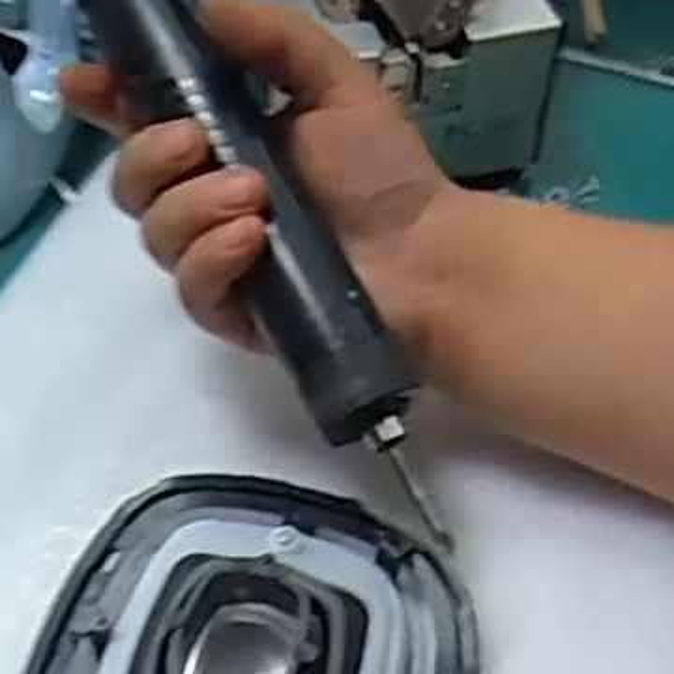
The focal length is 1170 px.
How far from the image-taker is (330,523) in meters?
0.386

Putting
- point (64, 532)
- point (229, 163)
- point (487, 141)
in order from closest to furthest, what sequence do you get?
point (229, 163), point (64, 532), point (487, 141)

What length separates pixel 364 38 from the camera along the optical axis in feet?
1.539

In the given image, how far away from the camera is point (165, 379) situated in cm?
44.3

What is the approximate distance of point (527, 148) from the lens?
0.527 m

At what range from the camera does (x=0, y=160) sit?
1.654ft

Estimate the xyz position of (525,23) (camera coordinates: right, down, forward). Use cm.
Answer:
(7.5, -12.5, 48.1)

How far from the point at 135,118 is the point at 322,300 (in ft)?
0.347

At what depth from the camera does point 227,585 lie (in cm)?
34.5

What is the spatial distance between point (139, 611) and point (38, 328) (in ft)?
0.468

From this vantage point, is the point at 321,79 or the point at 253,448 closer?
the point at 321,79

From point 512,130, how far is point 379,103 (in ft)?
0.511

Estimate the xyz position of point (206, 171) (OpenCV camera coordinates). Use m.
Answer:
(-0.039, -0.050, 0.355)

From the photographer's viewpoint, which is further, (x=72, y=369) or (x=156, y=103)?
(x=72, y=369)

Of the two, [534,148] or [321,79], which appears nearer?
[321,79]

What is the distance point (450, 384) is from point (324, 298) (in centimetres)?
6.9

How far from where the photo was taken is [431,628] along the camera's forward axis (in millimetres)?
369

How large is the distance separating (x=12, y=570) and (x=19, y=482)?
3.1cm

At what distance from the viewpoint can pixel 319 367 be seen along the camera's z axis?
336 mm

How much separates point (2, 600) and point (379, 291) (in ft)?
0.529

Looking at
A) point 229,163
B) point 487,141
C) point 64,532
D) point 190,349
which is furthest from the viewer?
point 487,141

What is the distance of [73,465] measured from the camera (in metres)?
0.412

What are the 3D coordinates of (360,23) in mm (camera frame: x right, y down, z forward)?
(9, -125, 475)
